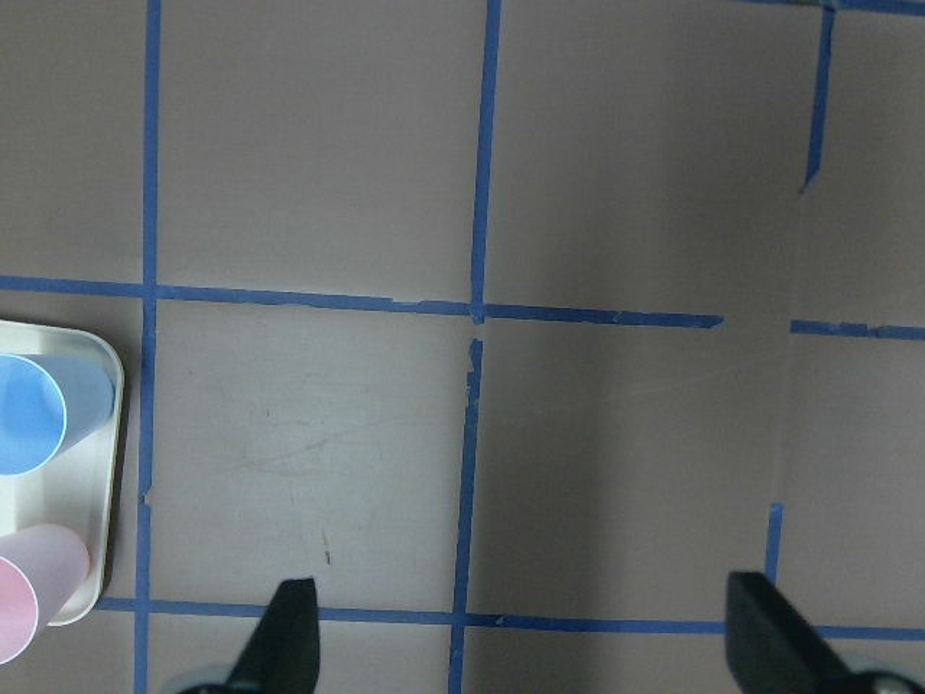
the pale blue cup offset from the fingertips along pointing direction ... 31cm
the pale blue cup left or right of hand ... Left
